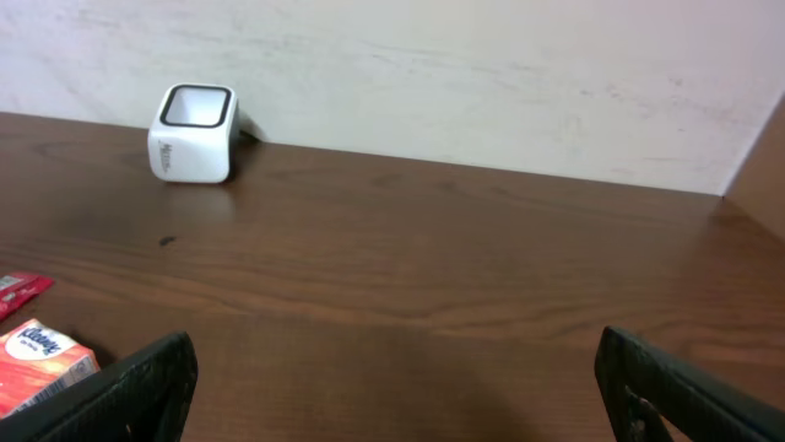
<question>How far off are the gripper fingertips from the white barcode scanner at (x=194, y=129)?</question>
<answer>around 0.442m</answer>
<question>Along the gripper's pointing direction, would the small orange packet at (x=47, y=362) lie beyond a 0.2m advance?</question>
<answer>no</answer>
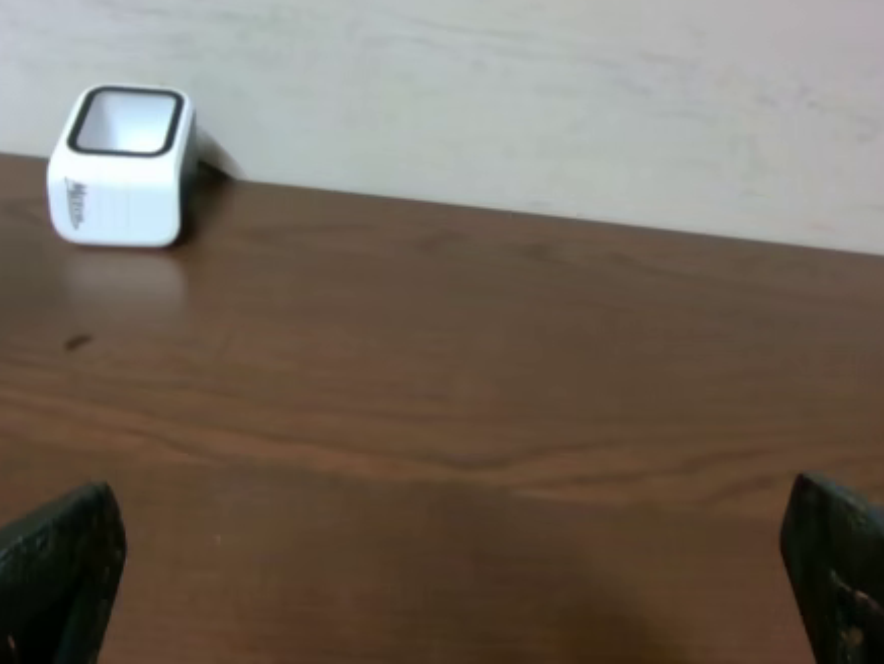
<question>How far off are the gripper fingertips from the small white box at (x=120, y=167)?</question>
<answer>around 0.439m</answer>
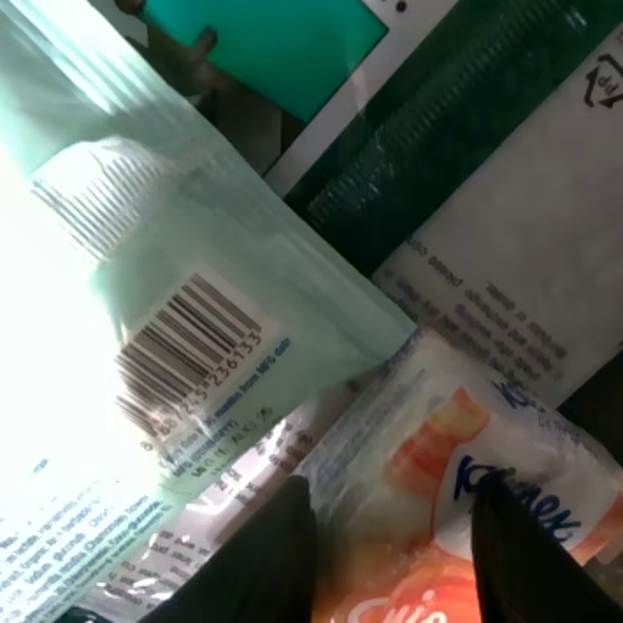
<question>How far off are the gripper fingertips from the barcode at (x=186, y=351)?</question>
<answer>around 0.042m</answer>
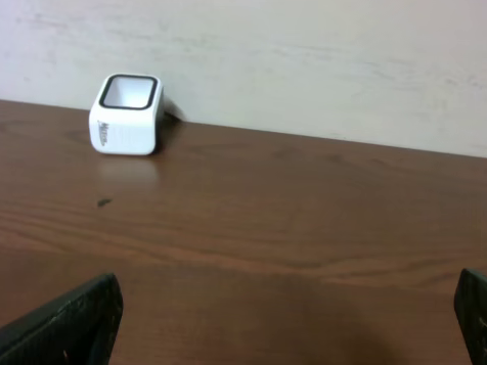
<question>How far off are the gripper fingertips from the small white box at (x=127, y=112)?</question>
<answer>around 0.439m</answer>
